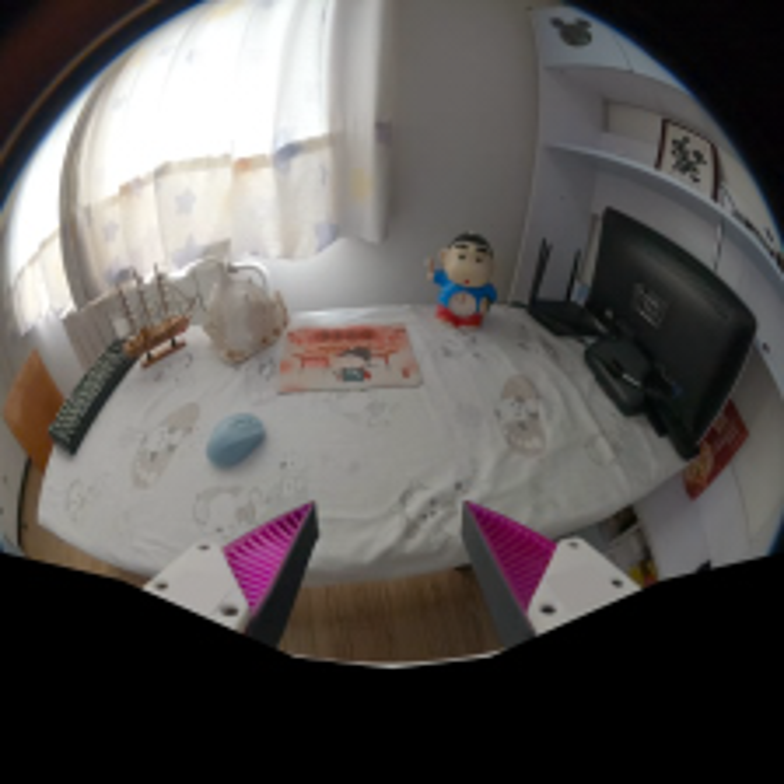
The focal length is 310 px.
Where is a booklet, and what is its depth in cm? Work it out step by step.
Pixel: (348, 355)
Edges: (280, 361), (416, 353)
Span in pixels = sqrt((416 - 280)^2 + (361 - 353)^2) = 136 px
Physical span: about 27.1 cm
Distance from the camera = focal length * physical span / span in pixels = 310 * 27.1 / 136 = 61.8 cm
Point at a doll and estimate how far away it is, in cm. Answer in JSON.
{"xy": [467, 278], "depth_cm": 59.2}
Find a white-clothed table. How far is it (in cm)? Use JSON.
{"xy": [386, 456], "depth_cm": 43.4}
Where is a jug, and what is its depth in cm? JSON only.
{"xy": [232, 309], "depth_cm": 51.3}
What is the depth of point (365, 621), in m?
0.851
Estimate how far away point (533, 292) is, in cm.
76.3
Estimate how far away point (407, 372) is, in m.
0.568
